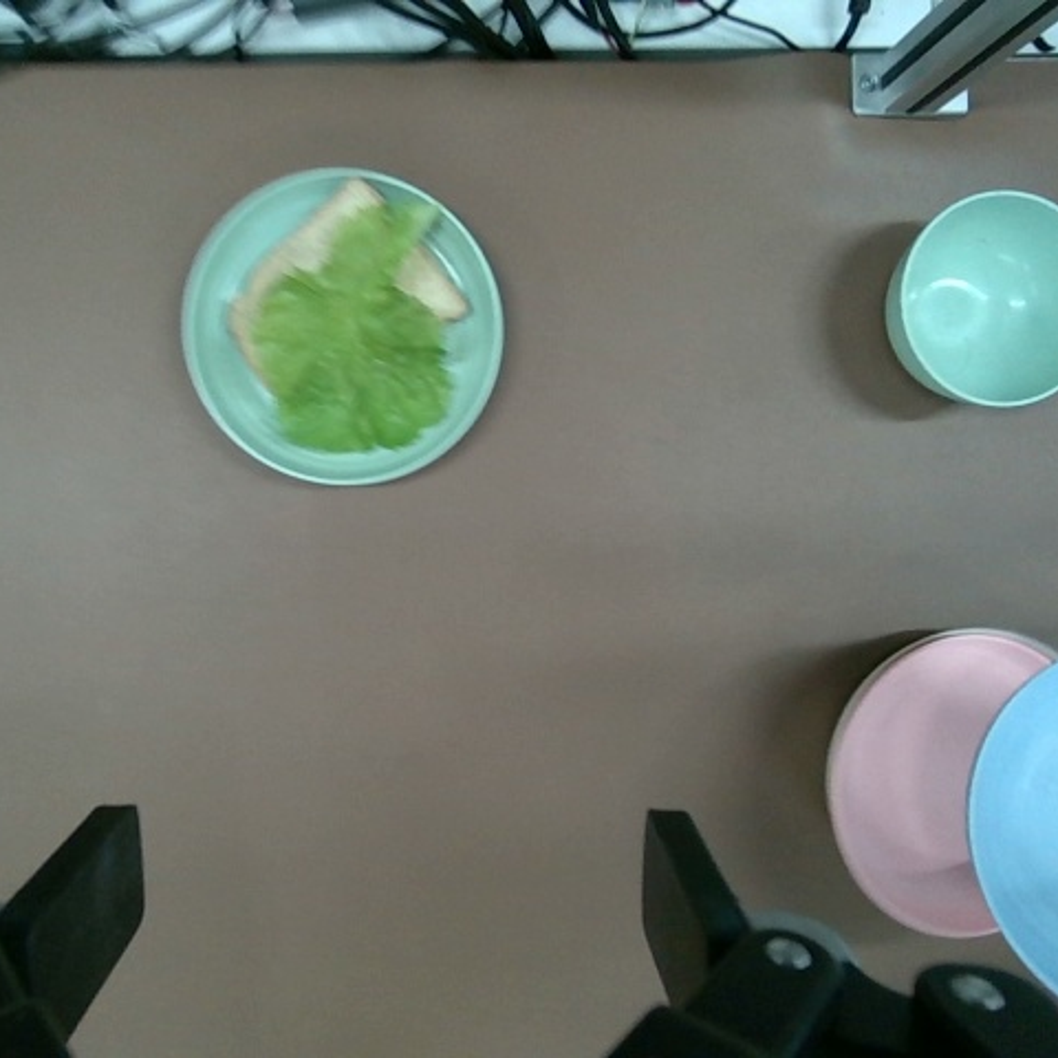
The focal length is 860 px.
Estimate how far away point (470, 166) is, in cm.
56.4
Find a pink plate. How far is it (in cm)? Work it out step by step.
Location: (915, 721)
Edge pixels: (894, 918), (960, 630)
Span in the image = sqrt((960 - 894)^2 + (918 - 630)^2) = 295 px
Real span ≈ 18.7 cm
Distance from the camera = focal length * real span / span in the image = 860 * 18.7 / 295 = 54.5 cm
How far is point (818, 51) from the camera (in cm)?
57.5
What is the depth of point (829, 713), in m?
0.58
